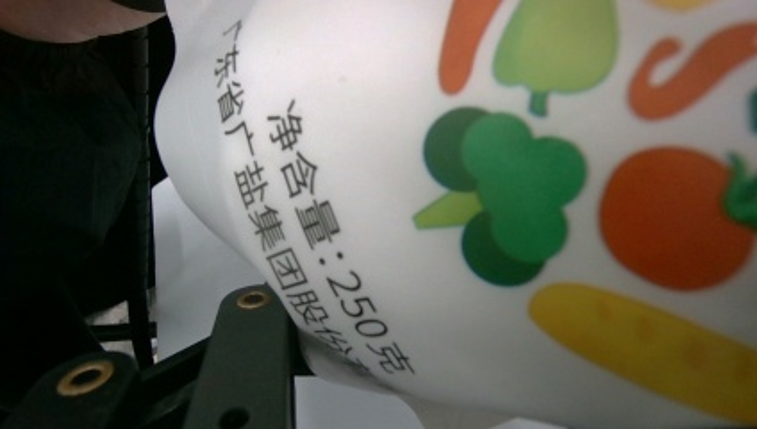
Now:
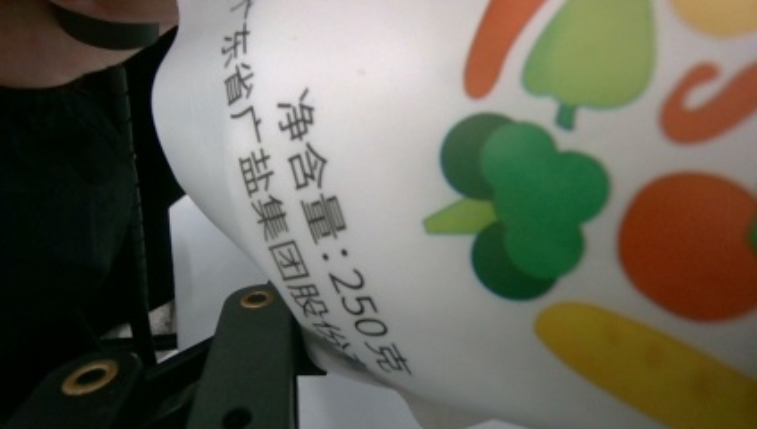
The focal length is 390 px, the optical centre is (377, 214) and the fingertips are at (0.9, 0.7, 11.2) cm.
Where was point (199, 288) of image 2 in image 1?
[188, 267]
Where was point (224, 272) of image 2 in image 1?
[214, 251]
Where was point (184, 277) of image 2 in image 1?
[172, 257]
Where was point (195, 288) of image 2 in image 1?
[185, 267]
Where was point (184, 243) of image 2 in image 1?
[175, 220]
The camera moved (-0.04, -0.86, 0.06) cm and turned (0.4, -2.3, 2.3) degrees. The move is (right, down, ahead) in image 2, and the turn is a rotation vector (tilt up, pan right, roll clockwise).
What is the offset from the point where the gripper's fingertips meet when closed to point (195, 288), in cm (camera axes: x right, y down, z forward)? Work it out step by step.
In image 1: (185, 267)
Lens distortion: small
With the camera's turn undone = (185, 267) rotated by (-0.4, 2.3, -2.3) degrees = (206, 276)
Parallax in y = 276 - 288 = -12 px
Pixels from centre = 276 - 214 = 62 px
Depth = (focal length * move down - pixels from centre * move ahead) / parallax = (390 * (-0.86) - 62 * 0.06) / (-12) = (-335.4 - 3.72) / (-12) = -339.12 / (-12) = 28.3 cm
Right of the camera = (x - centre x) * depth / focal length = (195 - 377) * 28.3 / 390 = -13.2 cm
Down from the camera = (y - centre y) * depth / focal length = (288 - 214) * 28.3 / 390 = 5.4 cm
Offset = (right, down, depth) - fingertips = (-13.2, 5.4, 28.3) - (0.9, 0.7, 11.2) = (-14.1, 4.7, 17.1) cm
Between the fingers? no
